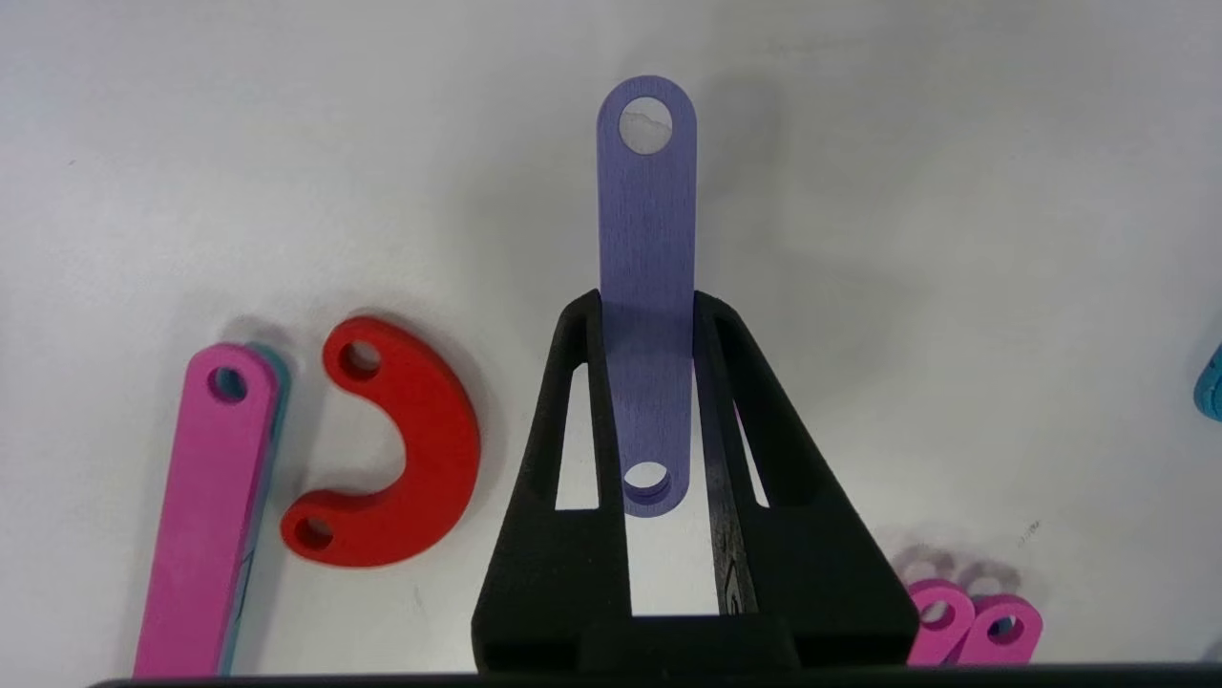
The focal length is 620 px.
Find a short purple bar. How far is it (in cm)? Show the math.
Location: (646, 288)
Edges: (647, 76), (647, 517)
Size in pixels = 517 - 76 = 441 px
Physical size: about 9.1 cm
Distance from the camera = focal length * physical size / size in pixels = 620 * 9.1 / 441 = 12.8 cm
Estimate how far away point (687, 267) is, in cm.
12.1
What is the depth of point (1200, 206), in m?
0.145
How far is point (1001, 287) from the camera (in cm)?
15.0
